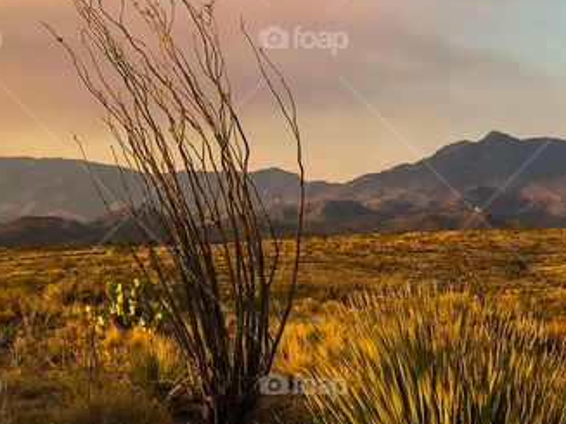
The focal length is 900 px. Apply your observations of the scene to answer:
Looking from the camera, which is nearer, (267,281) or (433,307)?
(433,307)

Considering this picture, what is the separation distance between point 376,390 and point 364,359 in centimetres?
22

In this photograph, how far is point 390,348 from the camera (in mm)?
3919

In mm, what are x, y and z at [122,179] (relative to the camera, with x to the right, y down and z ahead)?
(-1342, -272, 7514)

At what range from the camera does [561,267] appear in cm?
3117

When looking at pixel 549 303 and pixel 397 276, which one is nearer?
pixel 549 303

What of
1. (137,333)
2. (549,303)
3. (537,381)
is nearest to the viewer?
(537,381)

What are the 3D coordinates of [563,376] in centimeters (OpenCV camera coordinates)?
(120, 70, 387)

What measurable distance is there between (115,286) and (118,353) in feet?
23.8

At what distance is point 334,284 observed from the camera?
24267 mm

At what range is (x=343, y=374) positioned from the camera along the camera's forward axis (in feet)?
13.4

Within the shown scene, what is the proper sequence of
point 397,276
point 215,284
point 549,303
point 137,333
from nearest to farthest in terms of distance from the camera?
point 215,284
point 137,333
point 549,303
point 397,276

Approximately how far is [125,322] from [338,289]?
892 centimetres

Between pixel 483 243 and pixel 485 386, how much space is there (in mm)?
40471

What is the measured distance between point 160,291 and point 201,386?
1292mm

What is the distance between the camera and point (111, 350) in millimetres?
11075

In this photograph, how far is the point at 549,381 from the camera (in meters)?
3.79

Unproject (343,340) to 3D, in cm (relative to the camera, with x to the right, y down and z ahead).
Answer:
(32, 67, 476)

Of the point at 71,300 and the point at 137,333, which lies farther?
the point at 71,300

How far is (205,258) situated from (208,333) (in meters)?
0.62

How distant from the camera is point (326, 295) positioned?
2126 centimetres

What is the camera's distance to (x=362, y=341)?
3990 millimetres

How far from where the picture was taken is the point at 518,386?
3.69 meters
